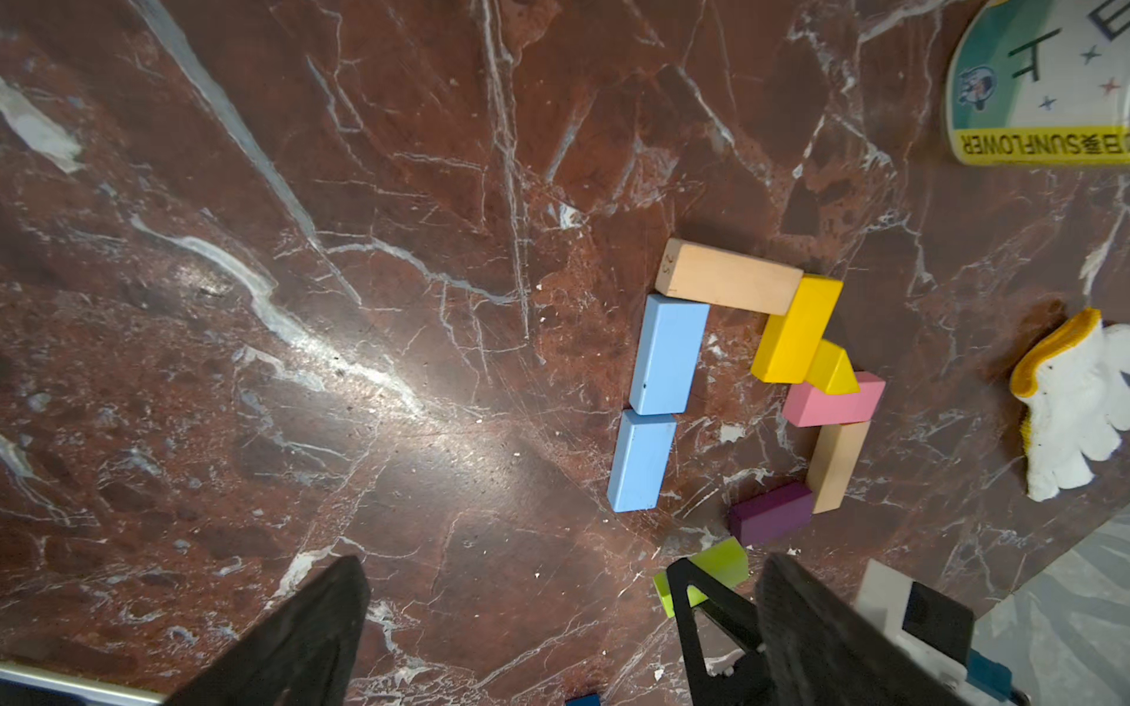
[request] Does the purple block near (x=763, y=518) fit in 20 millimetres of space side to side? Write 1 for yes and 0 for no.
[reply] 0
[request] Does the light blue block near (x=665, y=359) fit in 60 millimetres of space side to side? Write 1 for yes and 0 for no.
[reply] 1
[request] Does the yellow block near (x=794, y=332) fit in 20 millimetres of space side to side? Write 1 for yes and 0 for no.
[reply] 0
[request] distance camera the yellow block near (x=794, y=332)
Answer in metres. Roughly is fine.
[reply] 0.22 metres
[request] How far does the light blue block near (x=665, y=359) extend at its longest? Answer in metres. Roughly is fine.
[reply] 0.06 metres
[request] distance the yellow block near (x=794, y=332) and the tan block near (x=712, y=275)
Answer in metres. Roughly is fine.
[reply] 0.07 metres
